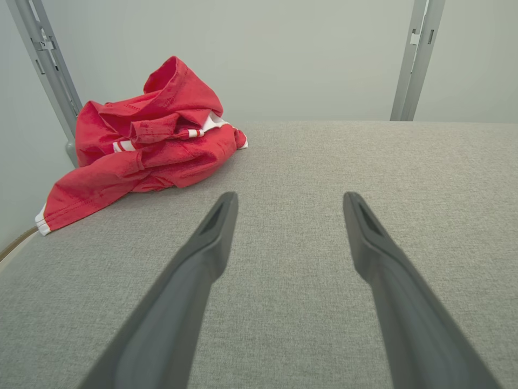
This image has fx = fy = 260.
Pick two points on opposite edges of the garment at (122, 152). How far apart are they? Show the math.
Physical size ≈ 22.9 cm
Edge pixels: (49, 192), (220, 101)
Size in the image = sqrt((220 - 49)^2 + (192 - 101)^2) = 194 px
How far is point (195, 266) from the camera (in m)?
0.074
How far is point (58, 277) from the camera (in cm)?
23.9
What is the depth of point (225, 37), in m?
0.705
